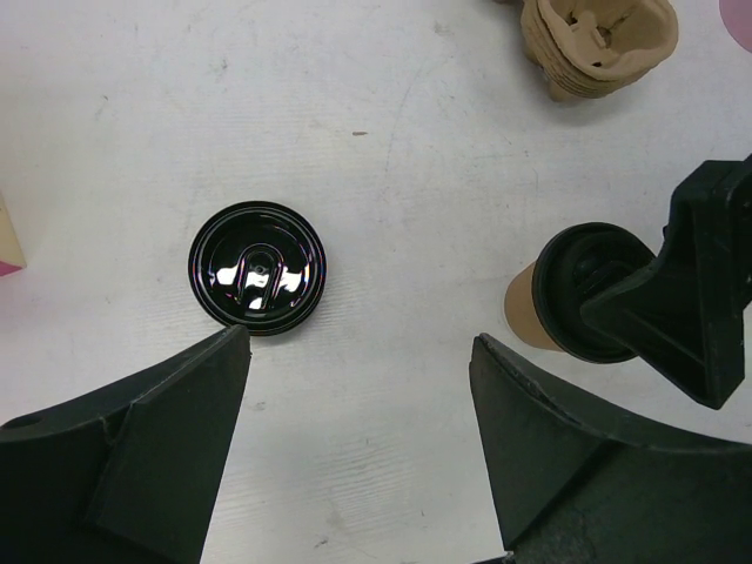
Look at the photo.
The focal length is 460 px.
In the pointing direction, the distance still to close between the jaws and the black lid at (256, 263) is 0.132 meters.
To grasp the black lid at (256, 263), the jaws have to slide left.
